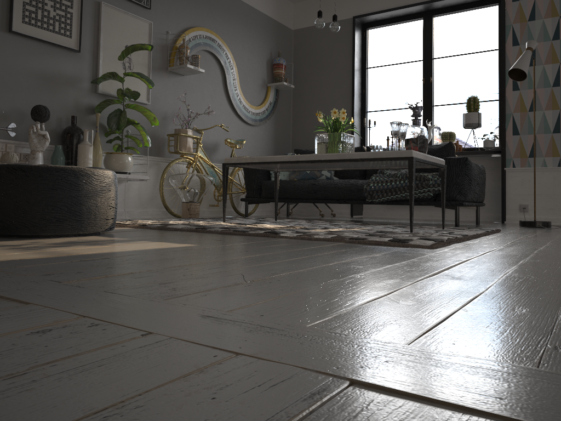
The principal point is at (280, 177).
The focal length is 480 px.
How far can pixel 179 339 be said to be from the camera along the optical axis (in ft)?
2.20

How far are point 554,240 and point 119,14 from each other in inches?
152

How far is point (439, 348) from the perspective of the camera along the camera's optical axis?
65 cm

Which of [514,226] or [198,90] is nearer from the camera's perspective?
[514,226]

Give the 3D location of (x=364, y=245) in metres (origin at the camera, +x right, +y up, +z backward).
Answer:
(0.38, -0.31, -2.21)

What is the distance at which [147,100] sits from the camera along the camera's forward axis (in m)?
4.63

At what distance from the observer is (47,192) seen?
223cm

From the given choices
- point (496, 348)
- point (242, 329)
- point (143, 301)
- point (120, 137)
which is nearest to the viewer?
point (496, 348)

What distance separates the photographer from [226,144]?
5.33m

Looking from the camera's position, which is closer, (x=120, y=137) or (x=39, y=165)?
(x=39, y=165)

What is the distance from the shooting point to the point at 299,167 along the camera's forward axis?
3.79 meters

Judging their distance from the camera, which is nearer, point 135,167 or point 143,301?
point 143,301

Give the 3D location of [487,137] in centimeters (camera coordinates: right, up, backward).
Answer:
(1473, 284, -3444)

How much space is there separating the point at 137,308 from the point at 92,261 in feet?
2.30

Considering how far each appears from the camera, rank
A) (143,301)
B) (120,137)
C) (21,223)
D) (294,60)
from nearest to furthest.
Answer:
(143,301)
(21,223)
(120,137)
(294,60)

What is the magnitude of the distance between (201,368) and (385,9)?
20.4ft

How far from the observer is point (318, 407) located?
1.51 ft

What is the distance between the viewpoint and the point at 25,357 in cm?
58

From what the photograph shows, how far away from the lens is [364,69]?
647 centimetres

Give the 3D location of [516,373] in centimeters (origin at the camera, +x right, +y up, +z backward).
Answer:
(27, -22, -56)

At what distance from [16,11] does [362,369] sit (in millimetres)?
3946

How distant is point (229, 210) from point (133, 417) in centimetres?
524

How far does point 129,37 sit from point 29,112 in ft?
4.02
